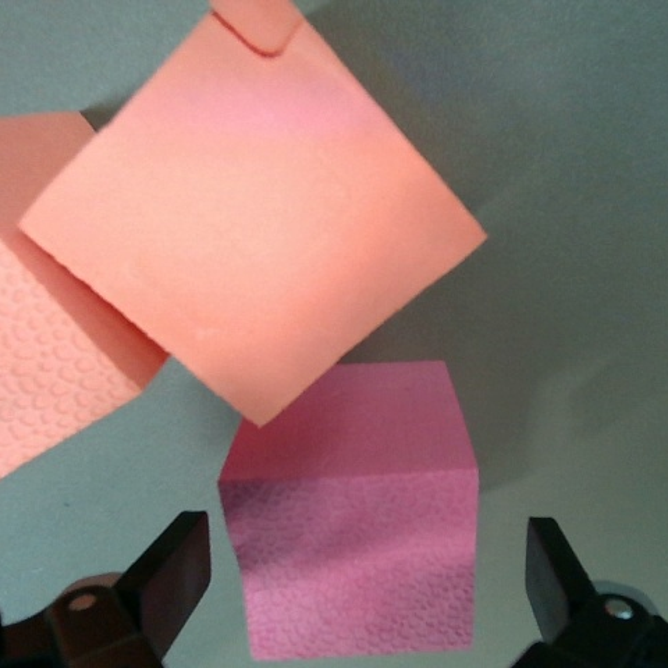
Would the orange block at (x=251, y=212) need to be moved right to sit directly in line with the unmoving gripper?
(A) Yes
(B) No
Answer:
(A)
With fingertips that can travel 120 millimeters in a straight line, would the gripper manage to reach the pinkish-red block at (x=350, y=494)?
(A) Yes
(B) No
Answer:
(A)
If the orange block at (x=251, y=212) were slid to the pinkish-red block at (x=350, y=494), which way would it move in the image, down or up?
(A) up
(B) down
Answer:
(B)
